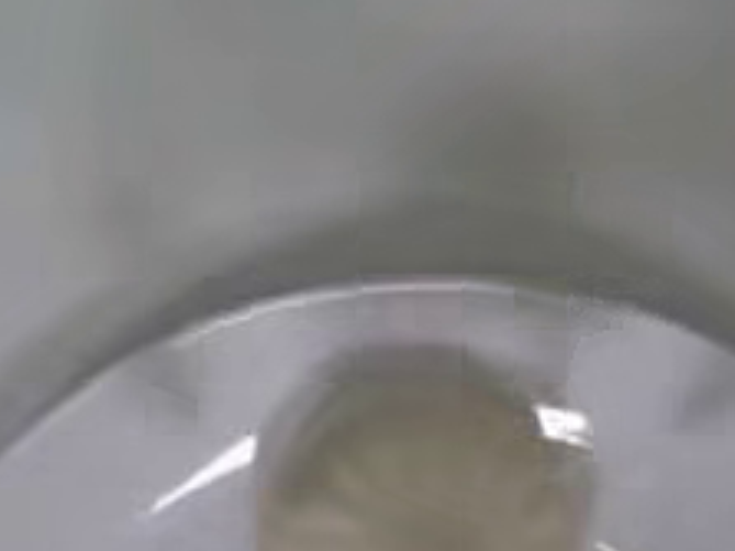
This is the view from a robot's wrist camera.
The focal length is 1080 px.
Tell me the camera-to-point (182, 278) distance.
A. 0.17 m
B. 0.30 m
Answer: B. 0.30 m
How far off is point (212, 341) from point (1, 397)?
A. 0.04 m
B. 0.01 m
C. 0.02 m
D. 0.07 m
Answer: D. 0.07 m
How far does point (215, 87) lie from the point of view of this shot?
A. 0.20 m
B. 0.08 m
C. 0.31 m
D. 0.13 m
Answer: C. 0.31 m
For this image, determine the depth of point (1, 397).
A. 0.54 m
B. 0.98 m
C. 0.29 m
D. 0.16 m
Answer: C. 0.29 m
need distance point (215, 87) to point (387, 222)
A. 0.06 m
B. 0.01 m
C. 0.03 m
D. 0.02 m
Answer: A. 0.06 m
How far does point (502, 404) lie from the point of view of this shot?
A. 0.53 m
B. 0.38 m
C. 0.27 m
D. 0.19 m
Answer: C. 0.27 m
